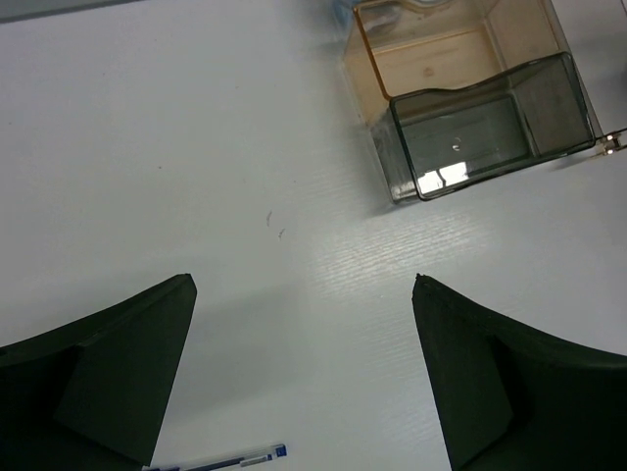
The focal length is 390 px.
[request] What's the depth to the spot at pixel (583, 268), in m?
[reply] 0.362
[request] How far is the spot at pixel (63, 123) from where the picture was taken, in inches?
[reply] 12.5
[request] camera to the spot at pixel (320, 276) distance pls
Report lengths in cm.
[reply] 33.0
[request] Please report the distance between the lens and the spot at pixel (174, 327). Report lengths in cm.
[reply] 13.1
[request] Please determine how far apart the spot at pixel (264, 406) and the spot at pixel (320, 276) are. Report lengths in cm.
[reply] 11.6
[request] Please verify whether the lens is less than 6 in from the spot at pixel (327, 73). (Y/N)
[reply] N
